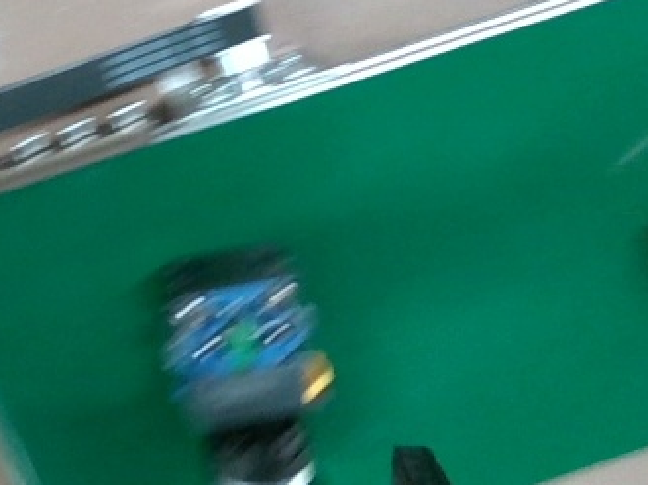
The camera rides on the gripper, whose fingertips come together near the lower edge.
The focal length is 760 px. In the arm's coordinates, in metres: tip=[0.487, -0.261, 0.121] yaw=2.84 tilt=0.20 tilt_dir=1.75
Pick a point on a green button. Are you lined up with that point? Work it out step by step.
Green button: at (244, 387)
Spot straight below the gripper: (165, 347)
Offset right in the picture: about 0.022 m
Offset up in the picture: about -0.011 m
Picture right, in the arm's axes = (cos(yaw), sin(yaw)) = (cos(2.84), sin(2.84)) = (-0.955, 0.297)
Picture up, in the arm's axes = (-sin(yaw), cos(yaw)) = (-0.297, -0.955)
Move = offset right * picture right + offset up * picture up = 0.022 * (-0.955, 0.297) + (-0.011) * (-0.297, -0.955) = (-0.018, 0.017) m
New position = tip + move = (0.487, -0.261) + (-0.018, 0.017) = (0.469, -0.244) m
Distance to move = sqrt((-0.018)^2 + 0.017^2) = 0.025 m
Lined up (within 0.02 m)? 0.025 >= 0.02, so no
